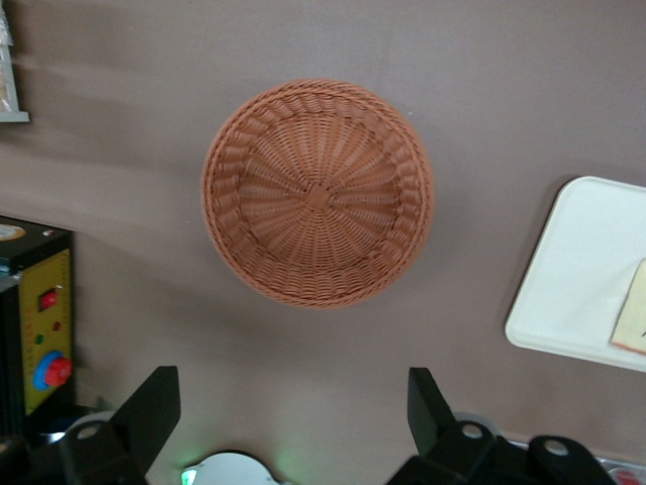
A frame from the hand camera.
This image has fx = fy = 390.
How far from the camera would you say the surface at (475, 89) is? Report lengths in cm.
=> 49.3 centimetres
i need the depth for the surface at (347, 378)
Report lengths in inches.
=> 25.5 inches
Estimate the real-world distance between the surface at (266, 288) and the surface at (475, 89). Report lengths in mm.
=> 376 millimetres
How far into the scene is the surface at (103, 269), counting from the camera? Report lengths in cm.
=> 60.4 centimetres
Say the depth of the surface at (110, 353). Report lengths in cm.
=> 65.6 centimetres
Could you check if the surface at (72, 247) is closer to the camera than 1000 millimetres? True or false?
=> true
